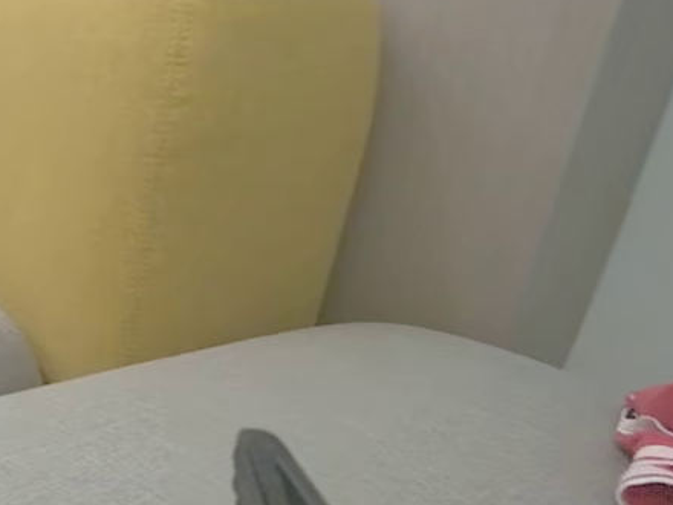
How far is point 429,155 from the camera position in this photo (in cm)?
79.9

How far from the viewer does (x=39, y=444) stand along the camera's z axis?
311 millimetres

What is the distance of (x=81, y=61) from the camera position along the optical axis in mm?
589

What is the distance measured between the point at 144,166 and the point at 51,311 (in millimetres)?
154

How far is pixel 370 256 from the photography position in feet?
2.72

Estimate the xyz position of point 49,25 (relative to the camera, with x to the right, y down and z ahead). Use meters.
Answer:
(-0.227, -0.189, 0.607)

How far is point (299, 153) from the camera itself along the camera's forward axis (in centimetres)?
69.4

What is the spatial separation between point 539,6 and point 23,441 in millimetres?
603

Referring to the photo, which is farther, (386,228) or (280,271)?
(386,228)

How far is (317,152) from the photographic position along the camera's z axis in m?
0.72

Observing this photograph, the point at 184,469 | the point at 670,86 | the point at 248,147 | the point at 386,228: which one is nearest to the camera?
the point at 184,469

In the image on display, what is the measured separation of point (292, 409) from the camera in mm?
414

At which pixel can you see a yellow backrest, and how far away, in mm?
(52, 98), 605 mm

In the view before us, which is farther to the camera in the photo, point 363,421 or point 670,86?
point 670,86

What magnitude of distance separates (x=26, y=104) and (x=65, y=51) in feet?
0.20

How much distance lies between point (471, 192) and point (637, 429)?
38.5 centimetres

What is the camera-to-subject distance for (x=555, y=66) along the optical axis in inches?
29.52

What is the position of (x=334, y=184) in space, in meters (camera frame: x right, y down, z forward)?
(-0.005, -0.062, 0.759)
